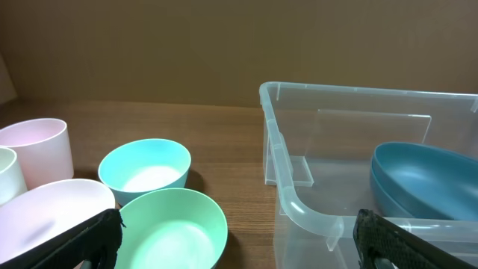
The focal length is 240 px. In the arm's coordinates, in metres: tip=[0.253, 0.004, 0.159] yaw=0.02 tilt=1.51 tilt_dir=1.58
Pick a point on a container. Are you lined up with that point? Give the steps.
Container: at (329, 122)
Going straight down, the gripper lands: below the image
Gap right in the image ≈ 0.154 m
Gap up in the image ≈ 0.287 m
Image right, in the arm's axes = (cos(yaw), sin(yaw)) = (cos(0.02), sin(0.02)) = (1.000, 0.020)
Image up, in the arm's axes = (-sin(yaw), cos(yaw)) = (-0.020, 1.000)
Move = gap right * image right + gap up * image up = 0.154 * (1.000, 0.020) + 0.287 * (-0.020, 1.000) = (0.148, 0.290) m
Goal = tip + move = (0.253, 0.004) + (0.148, 0.290) = (0.401, 0.294) m
Distance to move = sqrt(0.148^2 + 0.290^2) = 0.326 m
Lined up (within 0.02 m)? 0.326 >= 0.02, so no
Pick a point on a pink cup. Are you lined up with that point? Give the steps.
Pink cup: at (45, 161)
Going straight down, the gripper lands: below the image
Gap right in the image ≈ -0.236 m
Gap up in the image ≈ 0.181 m
Image right, in the arm's axes = (cos(yaw), sin(yaw)) = (cos(0.02), sin(0.02)) = (1.000, 0.020)
Image up, in the arm's axes = (-sin(yaw), cos(yaw)) = (-0.020, 1.000)
Move = gap right * image right + gap up * image up = -0.236 * (1.000, 0.020) + 0.181 * (-0.020, 1.000) = (-0.240, 0.176) m
Goal = tip + move = (0.253, 0.004) + (-0.240, 0.176) = (0.013, 0.180) m
Distance to move = sqrt((-0.240)^2 + 0.176^2) = 0.298 m
Lined up (within 0.02 m)? 0.298 >= 0.02, so no
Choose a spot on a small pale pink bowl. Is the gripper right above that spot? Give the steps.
Small pale pink bowl: at (57, 205)
Going straight down, the gripper lands: below the image
Gap right in the image ≈ -0.207 m
Gap up in the image ≈ 0.140 m
Image right, in the arm's axes = (cos(yaw), sin(yaw)) = (cos(0.02), sin(0.02)) = (1.000, 0.020)
Image up, in the arm's axes = (-sin(yaw), cos(yaw)) = (-0.020, 1.000)
Move = gap right * image right + gap up * image up = -0.207 * (1.000, 0.020) + 0.140 * (-0.020, 1.000) = (-0.210, 0.136) m
Goal = tip + move = (0.253, 0.004) + (-0.210, 0.136) = (0.043, 0.140) m
Distance to move = sqrt((-0.210)^2 + 0.136^2) = 0.250 m
Lined up (within 0.02 m)? 0.250 >= 0.02, so no
